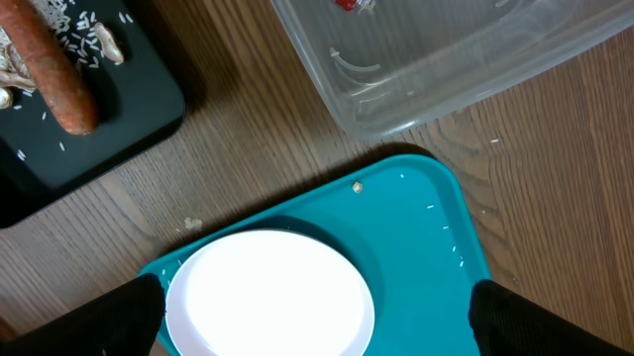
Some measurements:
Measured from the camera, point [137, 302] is 8.2 centimeters away.
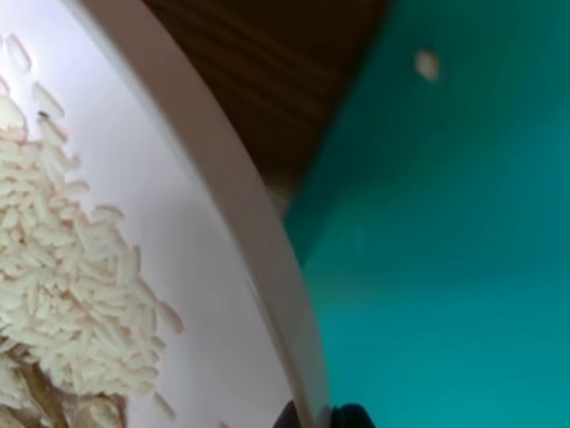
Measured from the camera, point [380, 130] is 21.1 centimeters away.
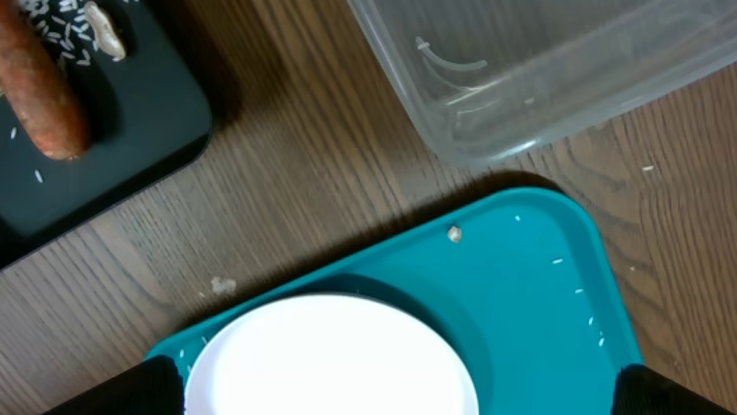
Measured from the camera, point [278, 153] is 25.9 centimeters away.
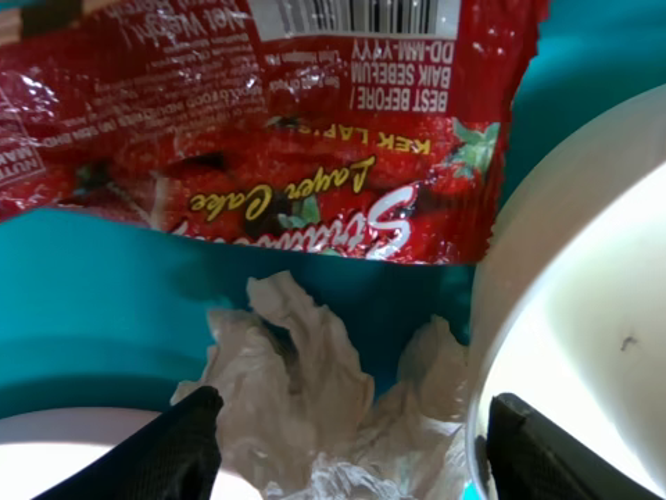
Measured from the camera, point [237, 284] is 12.1 centimeters away.
